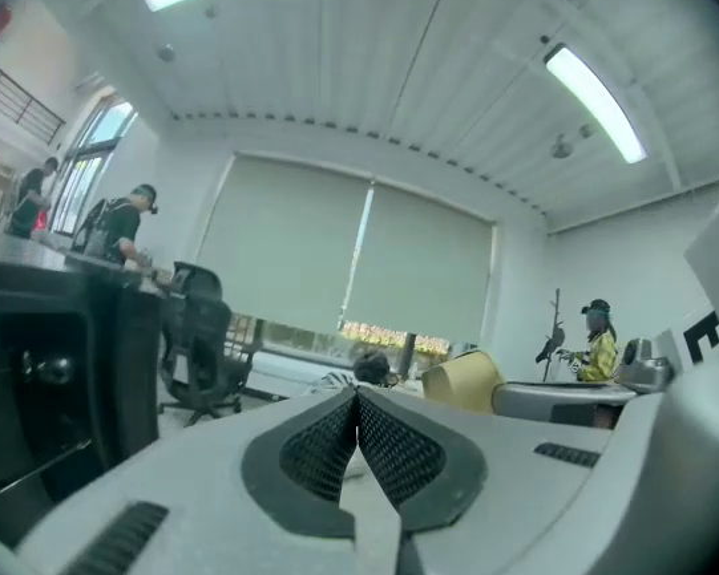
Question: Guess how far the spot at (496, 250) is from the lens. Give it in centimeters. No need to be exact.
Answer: About 231 centimeters.

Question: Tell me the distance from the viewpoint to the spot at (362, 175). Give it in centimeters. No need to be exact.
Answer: About 213 centimeters.

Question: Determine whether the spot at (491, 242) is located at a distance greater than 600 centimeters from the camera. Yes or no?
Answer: No.

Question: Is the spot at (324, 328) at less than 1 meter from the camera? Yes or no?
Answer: No.

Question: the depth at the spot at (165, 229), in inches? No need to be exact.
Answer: About 63 inches.

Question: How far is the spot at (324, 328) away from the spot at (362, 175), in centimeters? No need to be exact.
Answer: About 176 centimeters.

